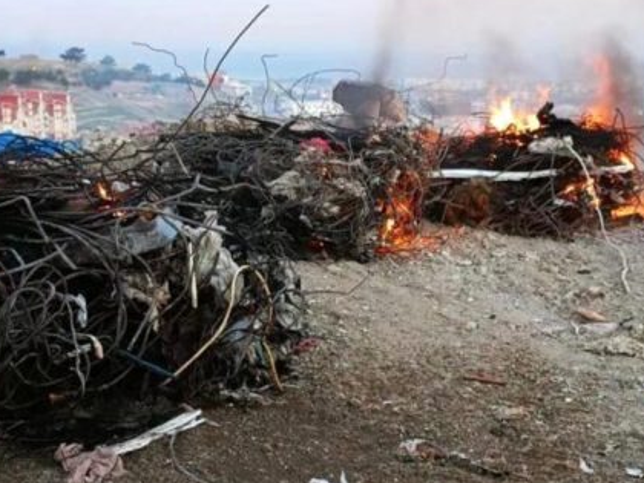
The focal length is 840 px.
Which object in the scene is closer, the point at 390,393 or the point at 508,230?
the point at 390,393

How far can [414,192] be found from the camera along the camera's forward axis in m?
8.65

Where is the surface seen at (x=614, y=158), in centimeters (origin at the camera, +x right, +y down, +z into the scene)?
(375, -107, 1059)

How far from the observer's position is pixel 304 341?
5.35m

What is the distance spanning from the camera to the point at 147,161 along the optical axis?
532 centimetres

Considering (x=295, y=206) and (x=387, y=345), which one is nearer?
(x=387, y=345)

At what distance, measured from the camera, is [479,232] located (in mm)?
9221

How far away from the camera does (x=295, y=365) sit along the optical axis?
5.01 metres

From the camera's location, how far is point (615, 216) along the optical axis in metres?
10.5

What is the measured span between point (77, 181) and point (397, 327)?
2413 mm

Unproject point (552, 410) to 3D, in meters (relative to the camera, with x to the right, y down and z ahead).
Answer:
(1.30, 0.95, 4.64)

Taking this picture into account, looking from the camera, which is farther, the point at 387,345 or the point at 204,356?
the point at 387,345

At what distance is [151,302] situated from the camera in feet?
13.4

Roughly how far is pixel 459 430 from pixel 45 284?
84.2 inches

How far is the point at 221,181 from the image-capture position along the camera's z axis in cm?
633

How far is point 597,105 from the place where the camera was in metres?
13.4

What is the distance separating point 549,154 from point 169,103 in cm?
767

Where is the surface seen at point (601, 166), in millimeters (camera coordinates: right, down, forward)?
(3491, -943, 10306)

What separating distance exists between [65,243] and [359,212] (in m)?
3.77

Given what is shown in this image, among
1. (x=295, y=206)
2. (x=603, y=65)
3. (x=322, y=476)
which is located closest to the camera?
(x=322, y=476)

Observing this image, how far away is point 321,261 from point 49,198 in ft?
10.8

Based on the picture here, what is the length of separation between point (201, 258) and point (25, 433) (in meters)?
1.14

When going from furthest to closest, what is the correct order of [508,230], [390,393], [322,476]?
[508,230] → [390,393] → [322,476]
